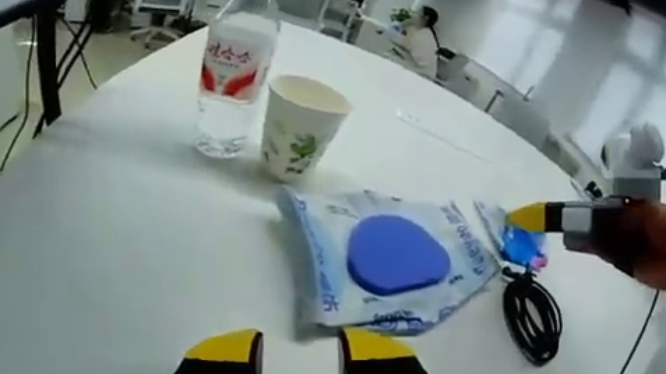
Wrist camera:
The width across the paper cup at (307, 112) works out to 2 inches.
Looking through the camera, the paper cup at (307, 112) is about 8 inches away.
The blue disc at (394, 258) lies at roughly 9 inches from the camera.
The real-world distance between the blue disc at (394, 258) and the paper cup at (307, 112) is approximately 5 inches.
